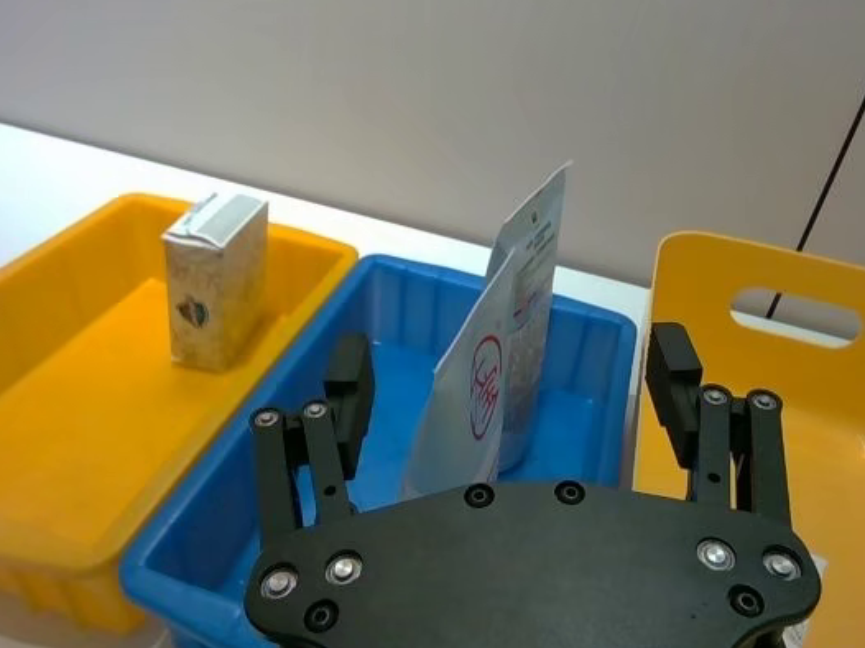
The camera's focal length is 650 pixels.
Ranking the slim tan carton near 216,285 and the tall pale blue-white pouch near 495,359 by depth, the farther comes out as the slim tan carton.
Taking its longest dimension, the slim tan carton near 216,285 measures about 10.6cm.
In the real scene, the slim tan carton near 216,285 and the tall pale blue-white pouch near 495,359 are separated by 18.1cm, point to point.
